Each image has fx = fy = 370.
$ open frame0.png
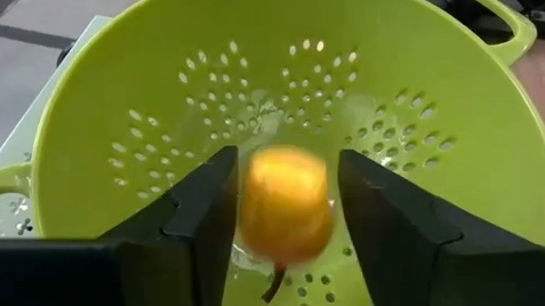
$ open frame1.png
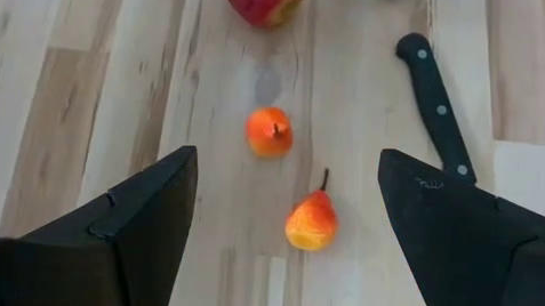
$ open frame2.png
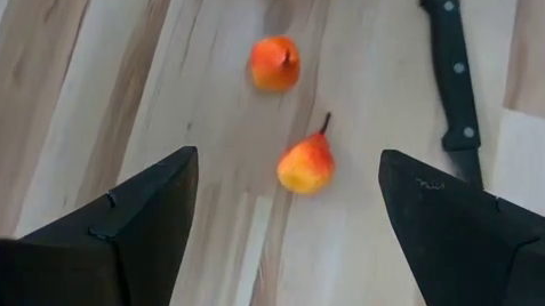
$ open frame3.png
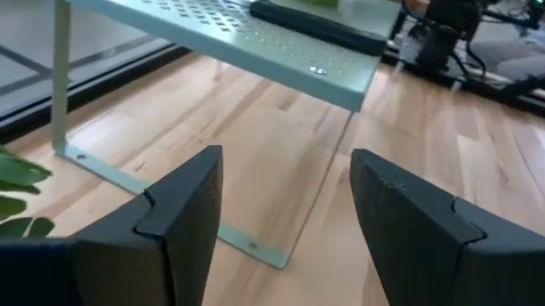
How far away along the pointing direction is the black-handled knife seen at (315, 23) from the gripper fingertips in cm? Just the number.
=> 17.9
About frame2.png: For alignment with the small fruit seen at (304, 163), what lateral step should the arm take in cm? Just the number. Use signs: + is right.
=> 1.5
